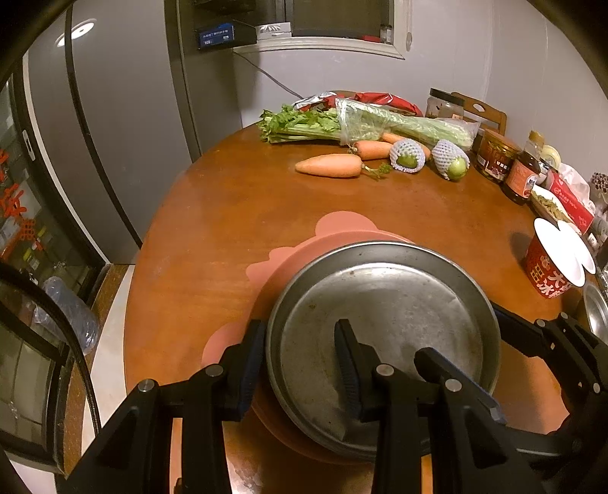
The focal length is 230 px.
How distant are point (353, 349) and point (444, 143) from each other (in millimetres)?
368

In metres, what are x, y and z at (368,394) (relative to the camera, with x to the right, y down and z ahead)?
(0.023, 0.045, 0.070)

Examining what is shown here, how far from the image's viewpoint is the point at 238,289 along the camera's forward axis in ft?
0.610

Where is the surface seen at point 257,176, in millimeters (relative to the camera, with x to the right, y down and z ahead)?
(-62, -124, 303)

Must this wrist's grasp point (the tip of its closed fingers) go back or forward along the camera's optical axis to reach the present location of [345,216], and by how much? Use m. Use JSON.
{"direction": "forward", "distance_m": 0.042}

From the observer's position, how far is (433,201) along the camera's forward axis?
0.878 ft

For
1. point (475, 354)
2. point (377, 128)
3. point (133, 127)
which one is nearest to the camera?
point (475, 354)

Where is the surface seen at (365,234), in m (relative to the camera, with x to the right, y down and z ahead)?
(0.045, -0.022, 0.160)

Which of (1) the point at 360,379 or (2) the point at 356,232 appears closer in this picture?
(1) the point at 360,379

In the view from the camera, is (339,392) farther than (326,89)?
No

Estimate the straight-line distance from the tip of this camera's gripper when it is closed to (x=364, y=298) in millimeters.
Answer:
42

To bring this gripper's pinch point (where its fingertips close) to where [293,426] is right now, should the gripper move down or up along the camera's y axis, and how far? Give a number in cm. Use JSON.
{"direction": "down", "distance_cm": 4.8}

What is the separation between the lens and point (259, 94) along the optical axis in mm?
1011

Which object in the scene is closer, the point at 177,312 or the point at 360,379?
the point at 360,379

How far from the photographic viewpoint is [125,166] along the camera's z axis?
65.8 centimetres

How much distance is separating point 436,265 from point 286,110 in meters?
0.340

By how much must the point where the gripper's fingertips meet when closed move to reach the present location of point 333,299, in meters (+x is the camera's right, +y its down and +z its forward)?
(0.019, -0.014, 0.008)

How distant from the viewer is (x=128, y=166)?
66.1cm

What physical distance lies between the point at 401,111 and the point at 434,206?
24.2 centimetres

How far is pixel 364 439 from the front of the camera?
0.096m

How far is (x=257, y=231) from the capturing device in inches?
9.01

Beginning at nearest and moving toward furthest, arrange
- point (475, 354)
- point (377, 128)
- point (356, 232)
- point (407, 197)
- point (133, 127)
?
point (475, 354) → point (356, 232) → point (407, 197) → point (377, 128) → point (133, 127)

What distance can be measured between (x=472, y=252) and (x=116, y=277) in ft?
5.287

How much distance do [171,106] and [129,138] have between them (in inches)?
8.97

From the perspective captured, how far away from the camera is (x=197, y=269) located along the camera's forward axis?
199 mm

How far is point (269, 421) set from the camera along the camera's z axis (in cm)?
9.7

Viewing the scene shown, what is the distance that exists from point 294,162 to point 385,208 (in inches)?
6.22
